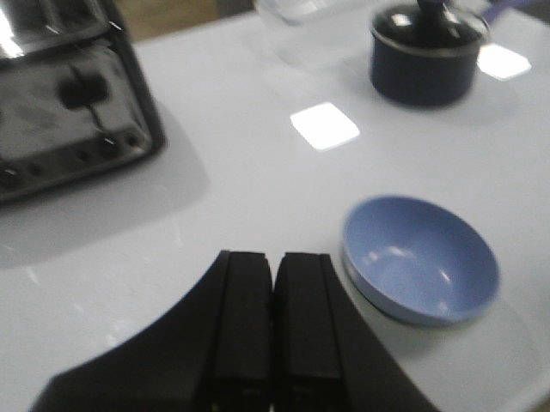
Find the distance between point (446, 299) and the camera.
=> I'd estimate 0.393 metres.
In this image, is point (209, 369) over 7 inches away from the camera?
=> No
